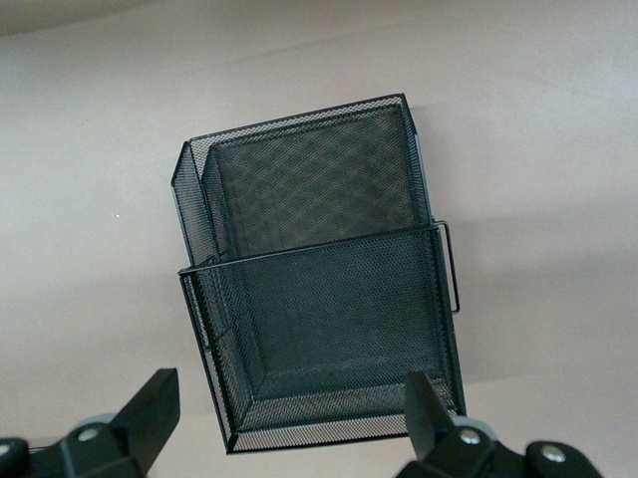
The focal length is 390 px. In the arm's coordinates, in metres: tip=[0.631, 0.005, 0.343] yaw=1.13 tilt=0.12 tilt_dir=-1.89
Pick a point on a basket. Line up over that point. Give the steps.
Basket: pixel (288, 418)
Going straight down, the gripper lands at: (341, 252)
Gap right in the image ≈ -0.052 m
Gap up in the image ≈ -0.171 m
Image right, in the arm's axes = (cos(yaw), sin(yaw)) = (cos(1.13), sin(1.13)) = (0.427, 0.904)
Image up, in the arm's axes = (-sin(yaw), cos(yaw)) = (-0.904, 0.427)
Move = gap right * image right + gap up * image up = -0.052 * (0.427, 0.904) + (-0.171) * (-0.904, 0.427) = (0.132, -0.120) m
Goal = tip + move = (0.631, 0.005) + (0.132, -0.120) = (0.763, -0.115) m
Distance to move = sqrt(0.132^2 + (-0.120)^2) = 0.178 m
Already lined up (within 0.02 m)? 0.178 >= 0.02, so no
